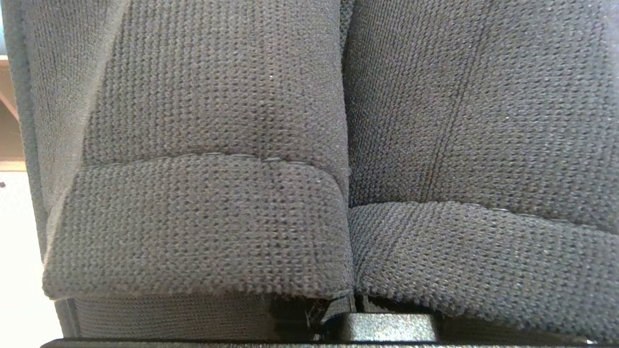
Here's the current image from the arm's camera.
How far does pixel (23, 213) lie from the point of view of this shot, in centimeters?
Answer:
100.1
